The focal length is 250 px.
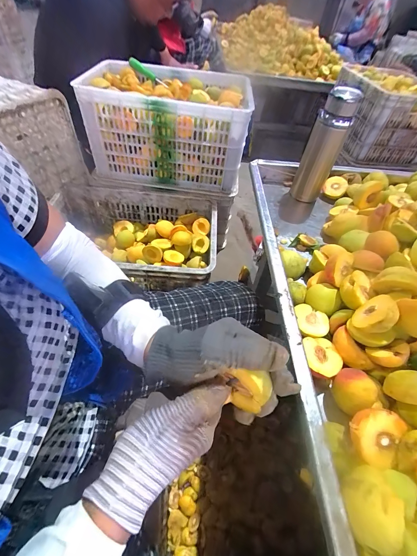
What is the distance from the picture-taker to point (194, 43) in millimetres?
1486

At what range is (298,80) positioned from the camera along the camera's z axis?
4.701 feet

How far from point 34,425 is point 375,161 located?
1.478 metres

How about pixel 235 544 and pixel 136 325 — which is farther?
pixel 235 544

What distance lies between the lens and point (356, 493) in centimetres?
24.7

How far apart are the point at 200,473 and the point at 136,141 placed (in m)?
0.912

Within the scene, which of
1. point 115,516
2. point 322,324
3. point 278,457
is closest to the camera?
point 115,516

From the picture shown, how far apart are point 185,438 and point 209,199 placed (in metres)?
0.787

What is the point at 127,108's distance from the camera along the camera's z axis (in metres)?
0.706

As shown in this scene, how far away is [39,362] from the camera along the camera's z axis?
21.1 centimetres

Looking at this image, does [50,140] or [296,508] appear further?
[50,140]

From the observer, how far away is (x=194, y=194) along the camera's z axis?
0.872 metres

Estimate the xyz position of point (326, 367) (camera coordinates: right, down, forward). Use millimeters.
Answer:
(168, 128, 358)

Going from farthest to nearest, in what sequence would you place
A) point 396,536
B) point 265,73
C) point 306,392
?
point 265,73, point 306,392, point 396,536

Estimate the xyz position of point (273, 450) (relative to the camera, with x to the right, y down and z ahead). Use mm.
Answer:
(160, 429, 624)

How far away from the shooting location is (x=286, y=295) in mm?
410

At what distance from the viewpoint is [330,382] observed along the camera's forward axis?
37.3 centimetres

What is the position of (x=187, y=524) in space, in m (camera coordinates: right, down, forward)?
(-0.045, 0.516, 0.526)

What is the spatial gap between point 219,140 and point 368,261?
568 mm

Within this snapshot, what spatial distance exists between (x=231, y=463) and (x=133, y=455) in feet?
1.711

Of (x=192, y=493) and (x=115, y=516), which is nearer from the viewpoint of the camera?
(x=115, y=516)

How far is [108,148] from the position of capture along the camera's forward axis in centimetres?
80.1

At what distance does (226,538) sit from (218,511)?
0.044 meters
